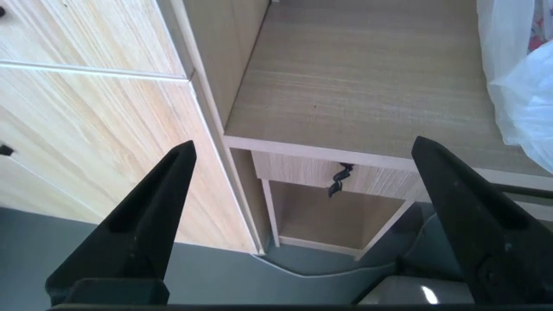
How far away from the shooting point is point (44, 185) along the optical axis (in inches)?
24.10

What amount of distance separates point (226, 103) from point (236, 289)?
75.3 cm

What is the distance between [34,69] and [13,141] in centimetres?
23.7

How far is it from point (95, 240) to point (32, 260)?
1.264 metres

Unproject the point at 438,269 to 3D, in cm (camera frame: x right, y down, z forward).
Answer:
(53.5, 36.4, 92.5)

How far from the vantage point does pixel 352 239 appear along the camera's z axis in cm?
87.2

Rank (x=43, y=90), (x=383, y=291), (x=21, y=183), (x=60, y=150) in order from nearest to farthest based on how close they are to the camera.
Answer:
(x=43, y=90) → (x=60, y=150) → (x=21, y=183) → (x=383, y=291)

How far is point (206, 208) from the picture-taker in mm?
588

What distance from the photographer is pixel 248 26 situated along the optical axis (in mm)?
415

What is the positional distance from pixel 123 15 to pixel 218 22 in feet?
0.340

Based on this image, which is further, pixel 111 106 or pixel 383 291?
pixel 383 291

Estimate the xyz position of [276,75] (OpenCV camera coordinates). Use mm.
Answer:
(0, -129, 432)

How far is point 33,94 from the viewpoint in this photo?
1.102ft

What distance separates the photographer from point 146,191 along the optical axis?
96 millimetres

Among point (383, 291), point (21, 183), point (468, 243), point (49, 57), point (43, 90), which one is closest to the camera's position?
point (468, 243)

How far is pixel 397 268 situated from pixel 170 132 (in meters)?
0.878

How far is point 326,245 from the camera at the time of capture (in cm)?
88.9

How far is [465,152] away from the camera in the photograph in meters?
0.354

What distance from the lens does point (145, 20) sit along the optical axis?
0.753 ft

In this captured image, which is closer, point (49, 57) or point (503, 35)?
point (49, 57)

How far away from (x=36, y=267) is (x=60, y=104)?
959mm

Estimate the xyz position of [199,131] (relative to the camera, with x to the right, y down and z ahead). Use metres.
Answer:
(-0.096, -0.035, 0.353)

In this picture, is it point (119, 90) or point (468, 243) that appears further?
point (119, 90)
